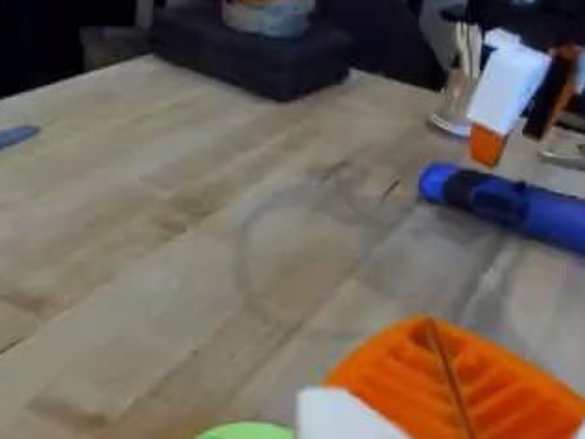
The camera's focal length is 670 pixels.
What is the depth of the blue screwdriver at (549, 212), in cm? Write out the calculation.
True size: about 4.4 cm
Edges: (542, 241), (555, 193)
Apparent size = sqrt((555 - 542)^2 + (241 - 193)^2) = 50 px
Depth = focal length * true size / apparent size = 670 * 4.4 / 50 = 59.0 cm
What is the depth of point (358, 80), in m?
0.954
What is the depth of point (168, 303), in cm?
47.6
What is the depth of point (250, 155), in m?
0.696
